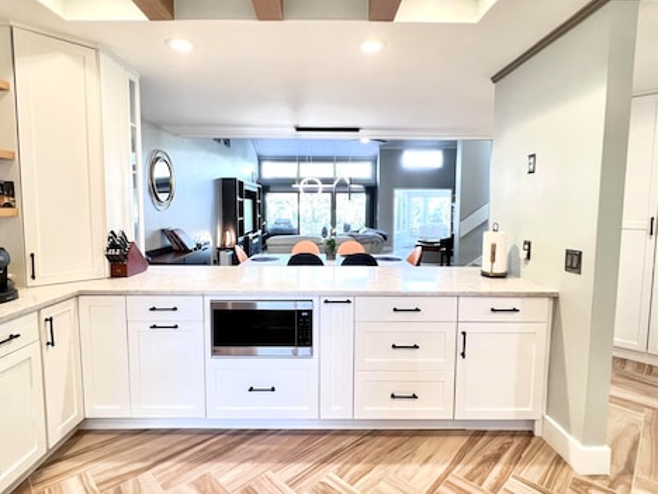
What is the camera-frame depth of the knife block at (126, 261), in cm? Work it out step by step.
Edges: (109, 261), (148, 261)
Actual span across the view: about 26.3 cm
Span in the image = 148 - 109 = 39 px
Focal length: about 370 px
Depth = focal length * actual span / span in the image = 370 * 26.3 / 39 = 249.5 cm
